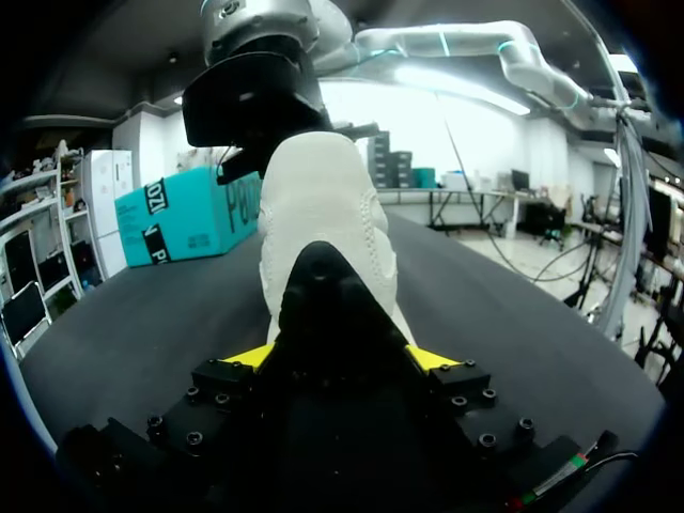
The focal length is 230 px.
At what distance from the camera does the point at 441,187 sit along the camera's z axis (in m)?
2.851

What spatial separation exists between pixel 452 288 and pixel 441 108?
3713mm

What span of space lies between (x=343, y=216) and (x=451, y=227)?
3.773 metres

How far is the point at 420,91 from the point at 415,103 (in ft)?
0.865

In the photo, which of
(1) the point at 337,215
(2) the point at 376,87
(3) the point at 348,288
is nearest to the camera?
(3) the point at 348,288

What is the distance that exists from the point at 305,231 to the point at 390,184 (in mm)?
2813

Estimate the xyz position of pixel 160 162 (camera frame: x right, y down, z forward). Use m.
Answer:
(-2.893, -1.578, 2.459)

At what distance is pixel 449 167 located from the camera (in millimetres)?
2954

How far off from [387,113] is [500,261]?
245.1cm

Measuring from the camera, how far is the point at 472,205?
3279mm

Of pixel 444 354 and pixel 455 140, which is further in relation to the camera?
pixel 455 140

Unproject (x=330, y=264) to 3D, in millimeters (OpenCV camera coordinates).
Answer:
(-4, 1, 77)

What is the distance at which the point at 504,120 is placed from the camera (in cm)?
272.7

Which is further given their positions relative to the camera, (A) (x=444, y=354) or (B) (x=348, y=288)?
(A) (x=444, y=354)

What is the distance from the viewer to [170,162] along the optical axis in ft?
8.413

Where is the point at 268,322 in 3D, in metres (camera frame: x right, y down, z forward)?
(-0.058, 0.048, 0.168)

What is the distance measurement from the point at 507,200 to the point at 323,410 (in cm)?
428.0

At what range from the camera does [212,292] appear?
0.733ft

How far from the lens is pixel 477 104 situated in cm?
262.2

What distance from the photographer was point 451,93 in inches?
100.70

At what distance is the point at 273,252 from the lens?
0.357 feet

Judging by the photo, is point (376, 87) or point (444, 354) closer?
point (444, 354)

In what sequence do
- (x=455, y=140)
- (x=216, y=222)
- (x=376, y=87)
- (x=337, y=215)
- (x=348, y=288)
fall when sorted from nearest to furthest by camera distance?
(x=348, y=288)
(x=337, y=215)
(x=216, y=222)
(x=376, y=87)
(x=455, y=140)
